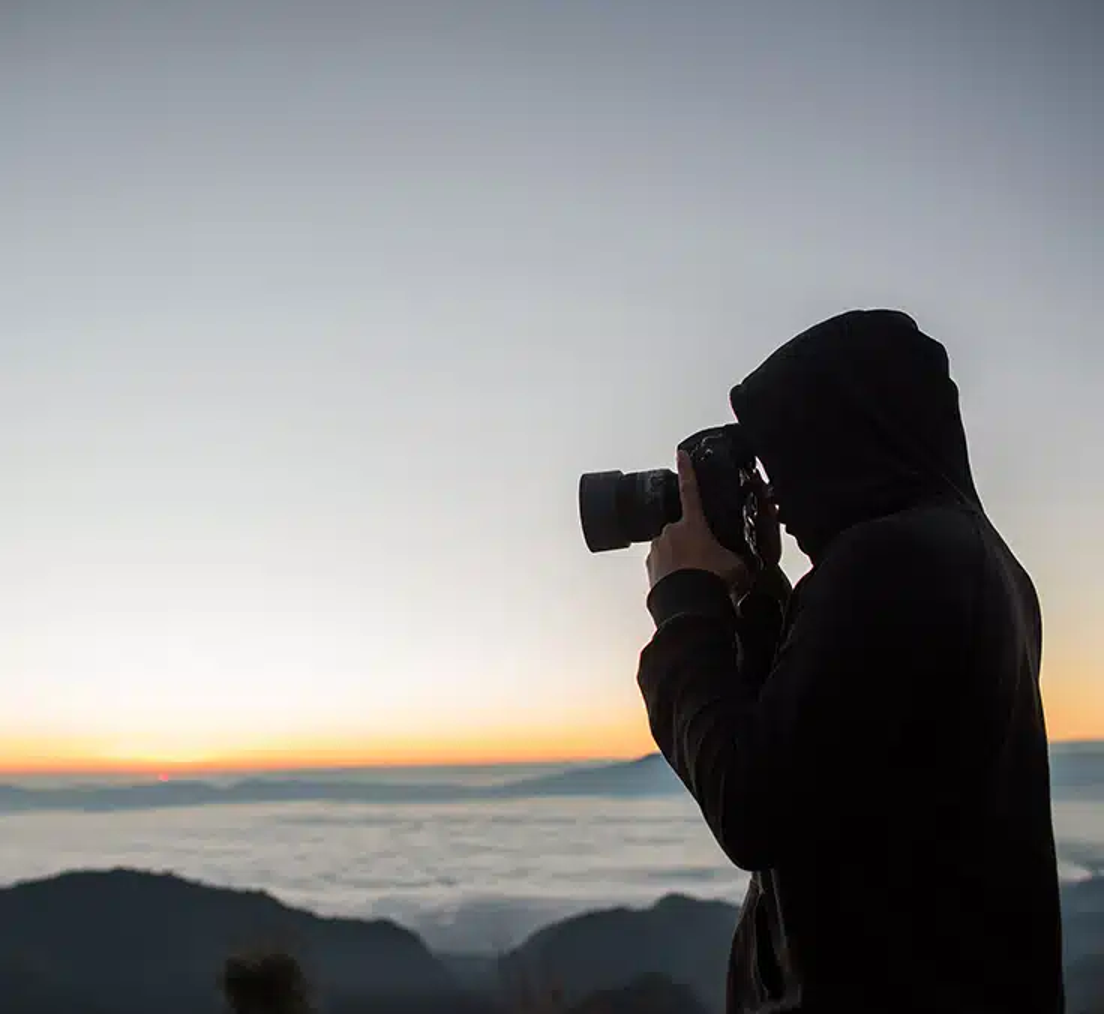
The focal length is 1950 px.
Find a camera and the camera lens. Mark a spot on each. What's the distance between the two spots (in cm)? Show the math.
Camera: pixel (663, 506), depth ≈ 234.2 cm
Camera lens: pixel (626, 507), depth ≈ 236.2 cm
Difference in the image plane ≈ 4.4 cm
Depth difference = 236.2 - 234.2 = 2.0 cm
Total distance = √(difference in the image plane² + depth difference²) = √(4.4² + 2.0²) = 4.8 cm
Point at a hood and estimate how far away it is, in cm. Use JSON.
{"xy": [855, 423], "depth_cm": 215.9}
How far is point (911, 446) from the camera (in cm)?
215.3
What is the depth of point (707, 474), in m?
2.288
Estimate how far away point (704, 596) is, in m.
2.177
